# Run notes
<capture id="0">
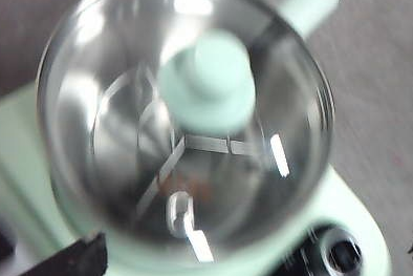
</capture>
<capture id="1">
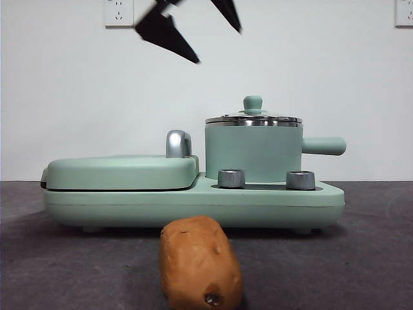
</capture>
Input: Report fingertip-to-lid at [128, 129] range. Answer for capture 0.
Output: 152 mm
